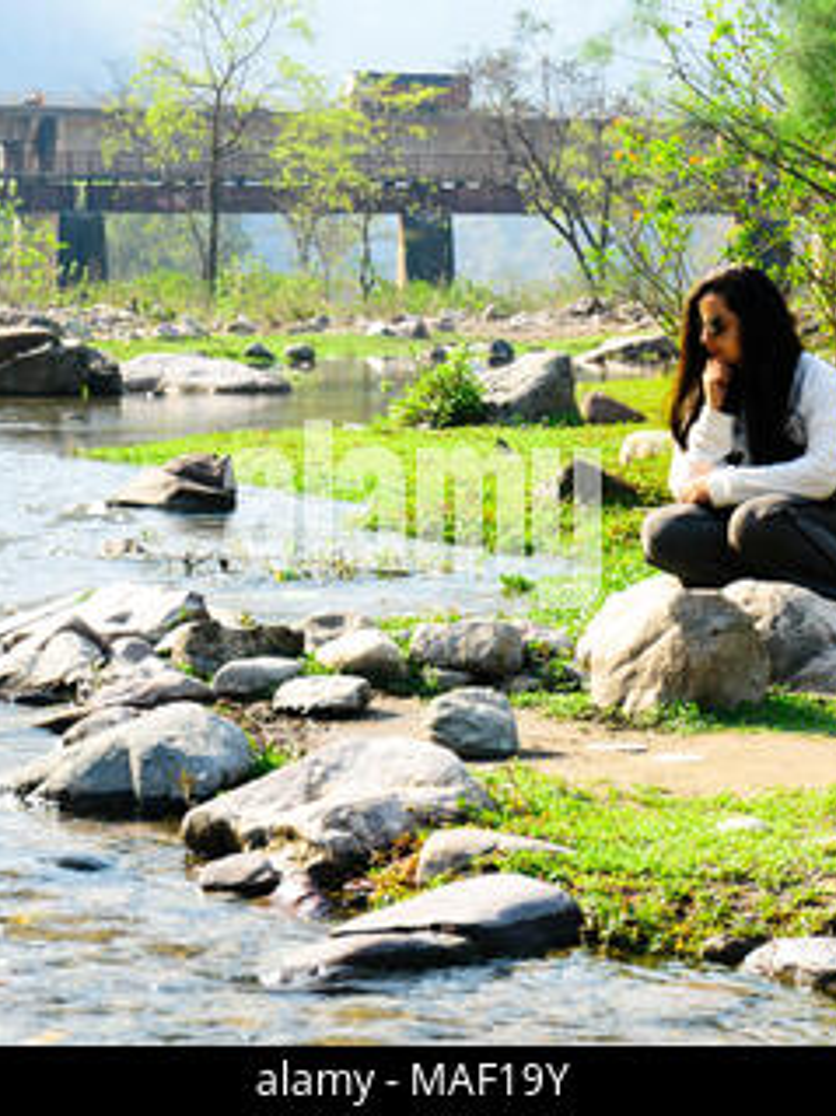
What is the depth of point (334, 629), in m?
8.56
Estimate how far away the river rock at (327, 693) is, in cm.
749.6
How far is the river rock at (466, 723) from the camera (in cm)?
683.6
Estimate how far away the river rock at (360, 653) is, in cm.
793.0
